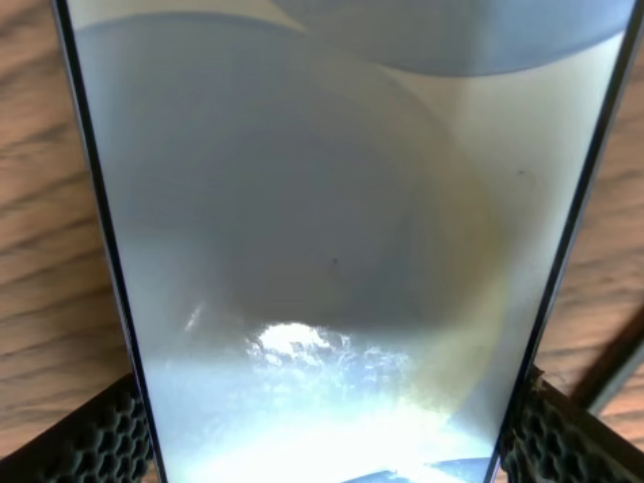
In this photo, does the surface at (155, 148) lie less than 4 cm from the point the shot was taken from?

no

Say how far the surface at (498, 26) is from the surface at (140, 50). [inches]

about 2.0 in

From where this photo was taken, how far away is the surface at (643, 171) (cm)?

about 7.6 cm

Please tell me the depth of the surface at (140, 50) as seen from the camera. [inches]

about 2.5 in

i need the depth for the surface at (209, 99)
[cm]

about 6.6 cm

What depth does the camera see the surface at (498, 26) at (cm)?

about 6.2 cm

